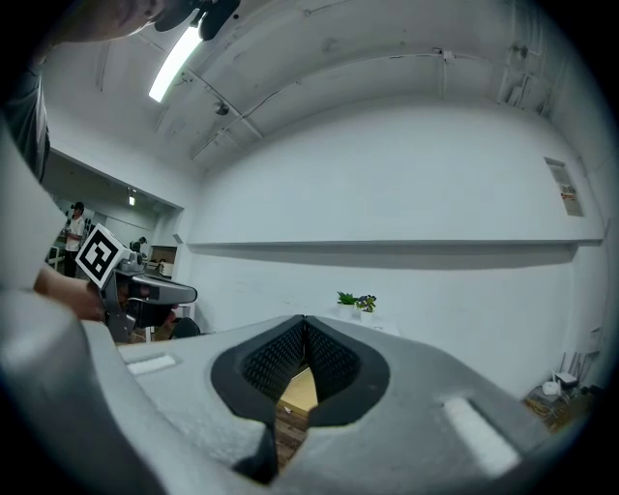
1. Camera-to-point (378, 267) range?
942 millimeters
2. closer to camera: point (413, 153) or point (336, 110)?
point (413, 153)
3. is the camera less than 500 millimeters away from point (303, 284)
no
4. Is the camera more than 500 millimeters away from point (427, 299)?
yes
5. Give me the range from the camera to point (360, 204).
936 millimeters
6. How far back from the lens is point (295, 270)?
1226 millimeters
